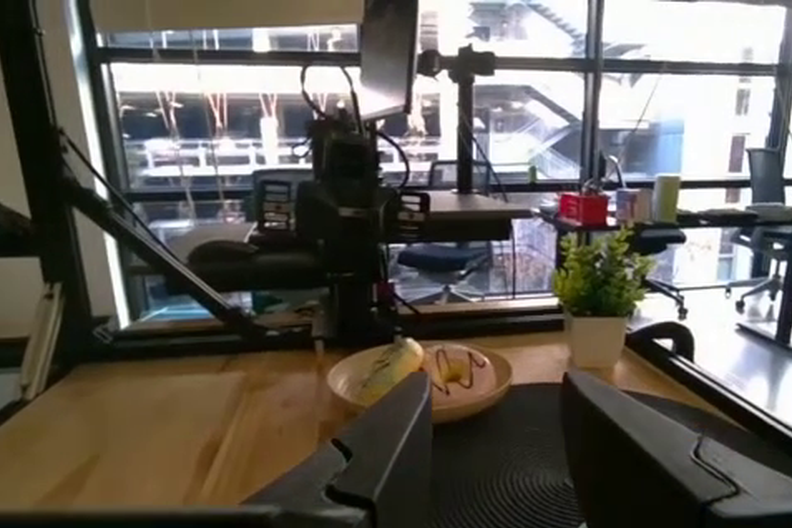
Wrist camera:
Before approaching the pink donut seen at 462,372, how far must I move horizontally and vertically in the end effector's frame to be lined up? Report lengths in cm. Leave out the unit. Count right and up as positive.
-0.3, -20.4
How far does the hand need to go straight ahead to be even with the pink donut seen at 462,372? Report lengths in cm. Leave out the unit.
39.0
